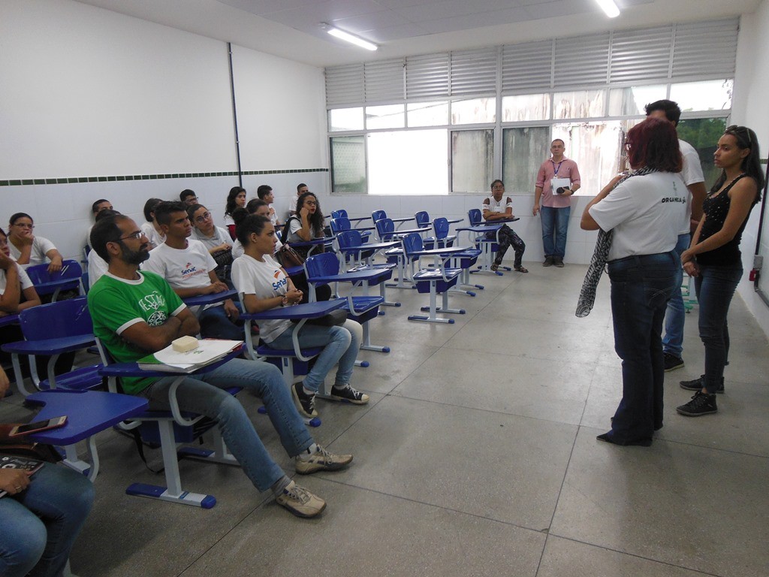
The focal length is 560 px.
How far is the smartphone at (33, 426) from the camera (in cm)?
168.8
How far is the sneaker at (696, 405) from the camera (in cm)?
325.2
